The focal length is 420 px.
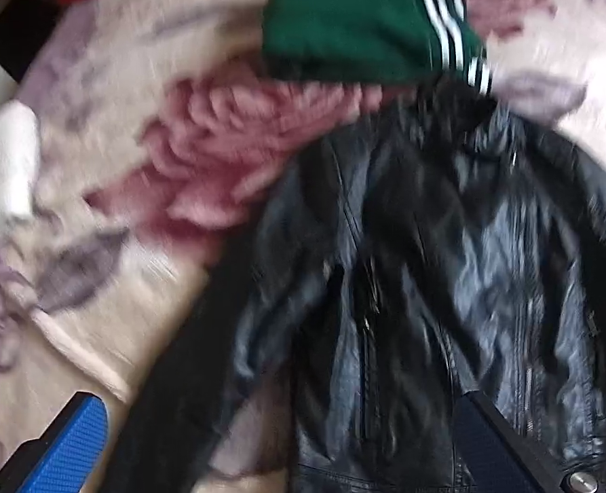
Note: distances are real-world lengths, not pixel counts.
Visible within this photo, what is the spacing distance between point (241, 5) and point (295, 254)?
1.867 feet

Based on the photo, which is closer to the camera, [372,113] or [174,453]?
[174,453]

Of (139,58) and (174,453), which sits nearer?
(174,453)

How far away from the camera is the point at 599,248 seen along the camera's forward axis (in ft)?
1.314

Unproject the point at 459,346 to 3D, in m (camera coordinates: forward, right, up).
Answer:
(0.388, 0.157, -0.097)

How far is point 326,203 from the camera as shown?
479 millimetres

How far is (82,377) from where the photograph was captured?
1.498 feet

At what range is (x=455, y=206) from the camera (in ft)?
1.486

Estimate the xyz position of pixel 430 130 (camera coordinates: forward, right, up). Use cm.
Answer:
(50.6, 16.4, 15.0)

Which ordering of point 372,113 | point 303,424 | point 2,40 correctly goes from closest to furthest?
1. point 303,424
2. point 372,113
3. point 2,40

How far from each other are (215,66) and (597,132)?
615mm

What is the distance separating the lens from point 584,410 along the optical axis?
1.115ft

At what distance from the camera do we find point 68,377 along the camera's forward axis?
1.514 feet

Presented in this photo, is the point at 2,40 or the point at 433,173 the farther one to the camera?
the point at 2,40

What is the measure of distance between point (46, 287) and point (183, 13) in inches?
23.82

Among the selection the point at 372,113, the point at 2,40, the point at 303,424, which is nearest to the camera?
the point at 303,424

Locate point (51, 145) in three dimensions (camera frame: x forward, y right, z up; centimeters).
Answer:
(67.9, -47.3, 20.0)

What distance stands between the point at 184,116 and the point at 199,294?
1.000ft

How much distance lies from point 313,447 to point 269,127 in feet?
1.365

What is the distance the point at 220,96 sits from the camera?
610 mm

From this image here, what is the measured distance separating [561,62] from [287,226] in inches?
21.31

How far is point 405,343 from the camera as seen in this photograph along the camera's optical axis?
0.400m

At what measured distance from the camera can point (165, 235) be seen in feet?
1.714
